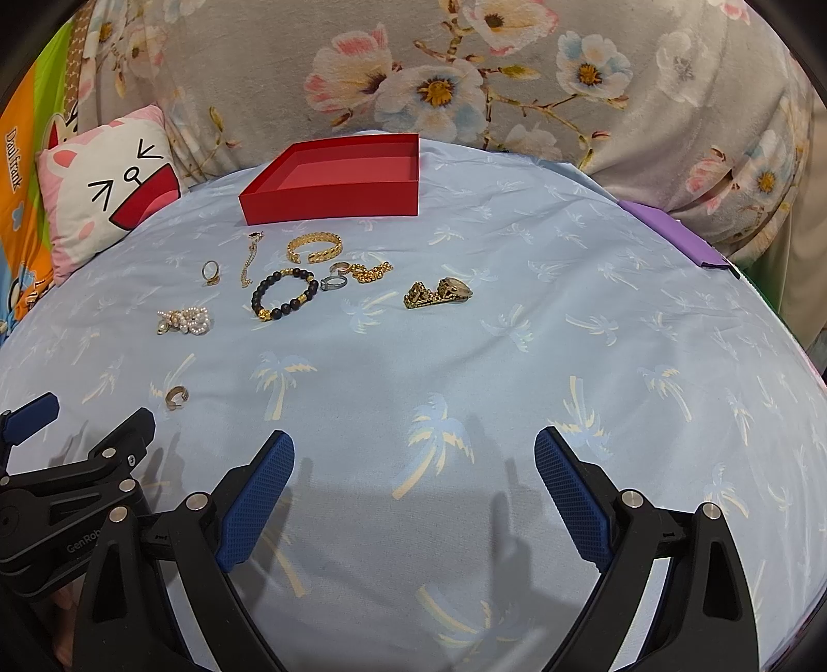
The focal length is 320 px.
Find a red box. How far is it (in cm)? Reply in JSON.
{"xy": [351, 166], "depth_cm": 49.6}
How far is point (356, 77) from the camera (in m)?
0.439
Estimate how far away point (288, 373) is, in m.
0.185
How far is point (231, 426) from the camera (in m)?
0.154
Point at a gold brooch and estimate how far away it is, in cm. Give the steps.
Pixel: (449, 290)
Edge pixels: (405, 296), (469, 287)
Size in the image = √((469 − 405)² + (296 − 287)²) = 65 px
Physical size ≈ 5.1 cm
Depth = focal length × physical size / size in the image = 320 × 5.1 / 65 = 25.1 cm
